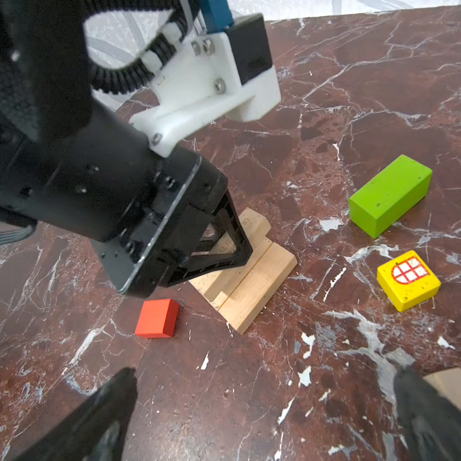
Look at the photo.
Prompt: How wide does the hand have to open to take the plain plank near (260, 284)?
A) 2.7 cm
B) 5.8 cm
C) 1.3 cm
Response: A) 2.7 cm

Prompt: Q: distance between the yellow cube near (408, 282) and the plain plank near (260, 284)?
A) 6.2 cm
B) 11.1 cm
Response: B) 11.1 cm

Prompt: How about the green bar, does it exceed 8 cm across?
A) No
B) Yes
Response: A) No

